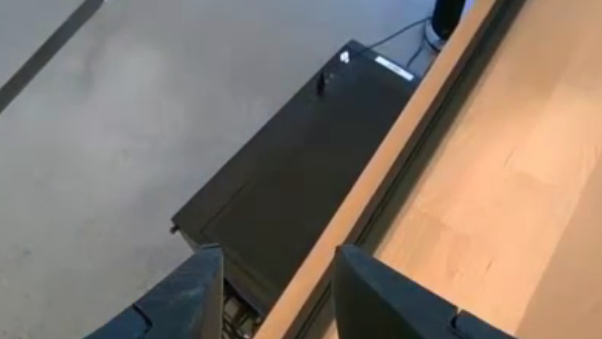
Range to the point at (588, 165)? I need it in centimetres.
38.7 centimetres
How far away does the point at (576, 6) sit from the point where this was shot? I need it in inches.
18.0 inches
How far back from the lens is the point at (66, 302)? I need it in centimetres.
121.8 centimetres
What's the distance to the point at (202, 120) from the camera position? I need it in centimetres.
146.9 centimetres
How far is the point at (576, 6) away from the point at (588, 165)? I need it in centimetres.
15.5 centimetres
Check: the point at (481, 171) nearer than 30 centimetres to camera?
no
